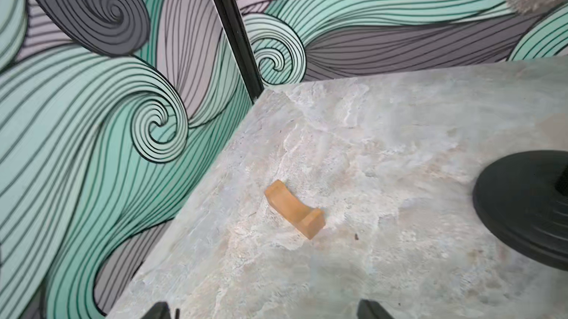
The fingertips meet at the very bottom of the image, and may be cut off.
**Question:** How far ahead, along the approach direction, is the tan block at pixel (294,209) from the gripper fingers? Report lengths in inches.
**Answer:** 7.0

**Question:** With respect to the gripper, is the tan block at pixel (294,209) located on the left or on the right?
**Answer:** right

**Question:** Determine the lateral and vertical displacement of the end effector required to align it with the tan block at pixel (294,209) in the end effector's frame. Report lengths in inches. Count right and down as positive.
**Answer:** [1.3, 3.1]

